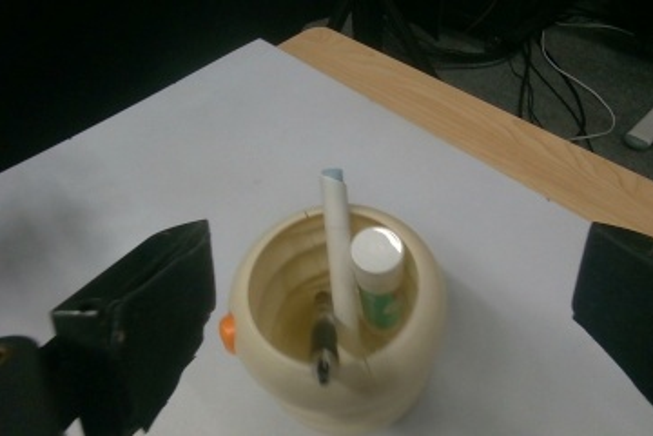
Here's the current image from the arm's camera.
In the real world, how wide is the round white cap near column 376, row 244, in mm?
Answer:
My estimate is 24 millimetres.
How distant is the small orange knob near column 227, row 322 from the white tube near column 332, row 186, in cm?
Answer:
Somewhere around 7.8 centimetres.
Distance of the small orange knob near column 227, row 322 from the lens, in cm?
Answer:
It's roughly 17.7 centimetres from the lens.
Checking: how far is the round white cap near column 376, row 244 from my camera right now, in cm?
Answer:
I'd estimate 18.9 centimetres.
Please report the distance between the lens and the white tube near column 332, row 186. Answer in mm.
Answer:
It's 187 millimetres away.
